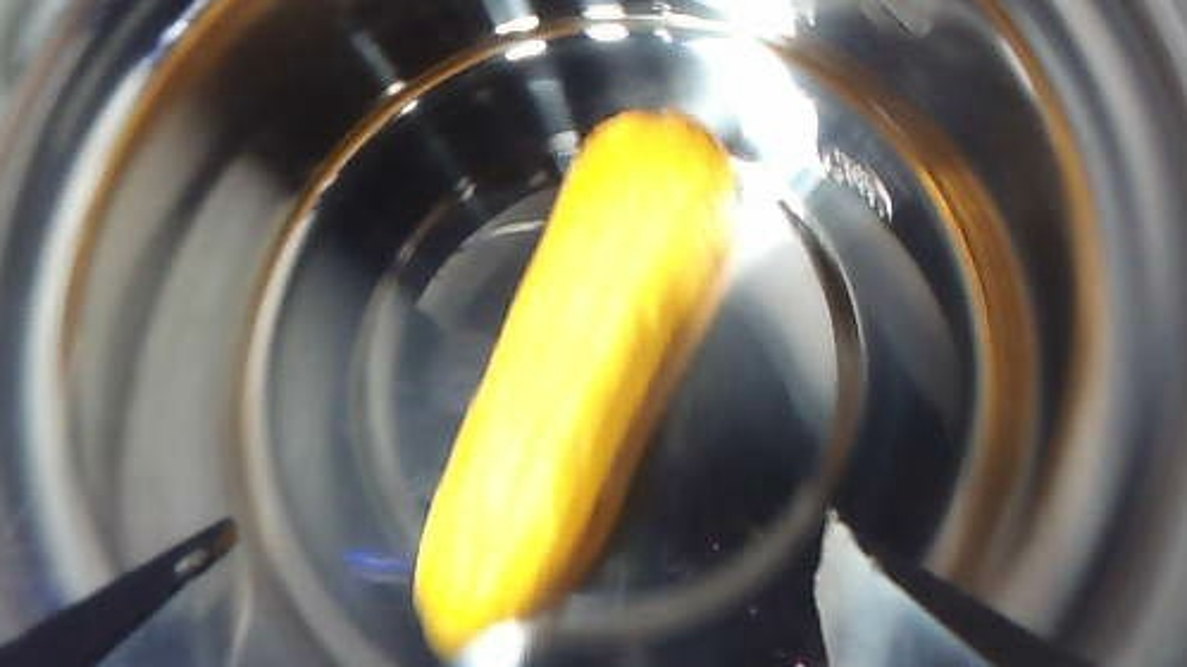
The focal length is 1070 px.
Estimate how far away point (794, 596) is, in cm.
26.5
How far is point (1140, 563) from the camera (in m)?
0.17
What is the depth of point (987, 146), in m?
0.22
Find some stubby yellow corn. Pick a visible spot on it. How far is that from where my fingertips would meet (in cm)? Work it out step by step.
Where the fingertips would meet: pixel (533, 546), depth ≈ 13.4 cm
Stubby yellow corn: pixel (613, 308), depth ≈ 23.6 cm
Ahead = object depth - fingertip depth = 23.6 - 13.4 = 10.2 cm
Right of the fingertips ≈ 1.8 cm
Down from the fingertips ≈ -3.3 cm
Distance = √(ahead² + right² + down²) = √(10.2² + 1.8² + (-3.3)²) = 10.9 cm
